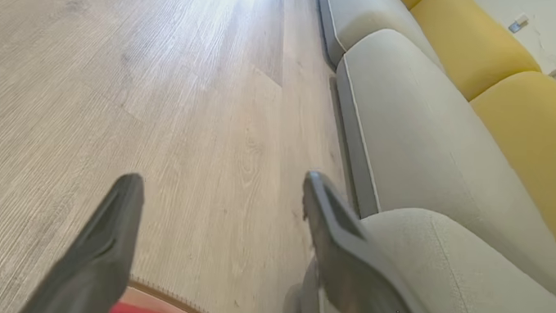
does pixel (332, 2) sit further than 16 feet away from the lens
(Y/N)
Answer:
N
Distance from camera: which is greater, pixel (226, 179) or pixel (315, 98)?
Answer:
Pixel (315, 98)
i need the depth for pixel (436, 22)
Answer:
8.2 feet
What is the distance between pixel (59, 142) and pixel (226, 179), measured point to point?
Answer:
1.2 feet
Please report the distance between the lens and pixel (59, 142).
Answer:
2.1 feet
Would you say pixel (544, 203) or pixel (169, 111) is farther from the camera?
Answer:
Pixel (544, 203)
